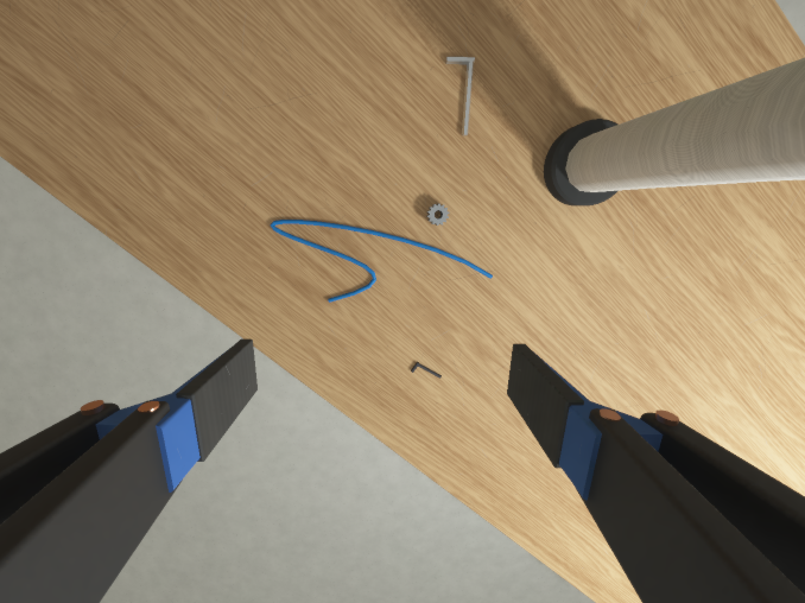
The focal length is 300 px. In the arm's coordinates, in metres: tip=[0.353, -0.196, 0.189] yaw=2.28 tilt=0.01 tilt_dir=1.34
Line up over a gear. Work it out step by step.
Gear: at (441, 210)
Spot straight below the gripper: (385, 263)
Gap right in the picture ≈ 0.063 m
Gap up in the picture ≈ 0.066 m
Picture right, in the arm's axes = (cos(yaw), sin(yaw)) = (cos(2.28), sin(2.28)) = (-0.651, 0.759)
Picture up, in the arm's axes = (-sin(yaw), cos(yaw)) = (-0.759, -0.651)
Move = gap right × picture right + gap up × picture up = 0.063 × (-0.651, 0.759) + 0.066 × (-0.759, -0.651) = (-0.091, 0.005) m
Target = tip + move = (0.353, -0.196) + (-0.091, 0.005) = (0.262, -0.191) m
Length of the move = √((-0.091)² + 0.005²) = 0.091 m
Lined up before the move (within 0.02 m)? 0.091 ≥ 0.02, so no
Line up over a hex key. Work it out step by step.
Hex key: at (425, 368)
Spot straight below the gripper: (385, 263)
Gap right in the picture ≈ 0.057 m
Gap up in the picture ≈ -0.144 m
Picture right, in the arm's axes = (cos(yaw), sin(yaw)) = (cos(2.28), sin(2.28)) = (-0.651, 0.759)
Picture up, in the arm's axes = (-sin(yaw), cos(yaw)) = (-0.759, -0.651)
Move = gap right × picture right + gap up × picture up = 0.057 × (-0.651, 0.759) + (-0.144) × (-0.759, -0.651) = (0.072, 0.137) m
Target = tip + move = (0.353, -0.196) + (0.072, 0.137) = (0.425, -0.059) m
Length of the move = √(0.072² + 0.137²) = 0.155 m
Lined up before the move (within 0.02 m)? 0.155 ≥ 0.02, so no
